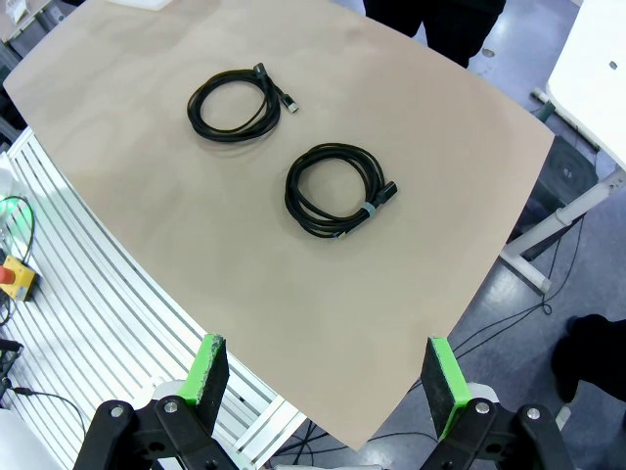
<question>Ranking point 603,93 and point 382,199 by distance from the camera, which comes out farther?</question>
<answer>Looks like point 603,93.</answer>
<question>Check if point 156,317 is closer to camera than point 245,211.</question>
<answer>no</answer>
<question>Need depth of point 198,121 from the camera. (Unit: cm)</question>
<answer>Somewhere near 51.0 cm.</answer>
